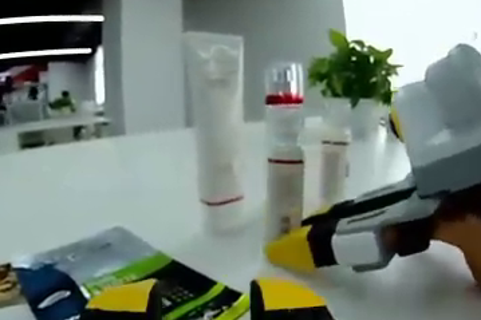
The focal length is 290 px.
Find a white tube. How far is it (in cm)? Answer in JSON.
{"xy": [213, 55], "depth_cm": 24.0}
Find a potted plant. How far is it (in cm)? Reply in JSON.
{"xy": [353, 78], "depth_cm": 83.3}
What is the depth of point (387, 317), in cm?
12.6
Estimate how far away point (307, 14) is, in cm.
240.9
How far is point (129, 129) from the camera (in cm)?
272.7
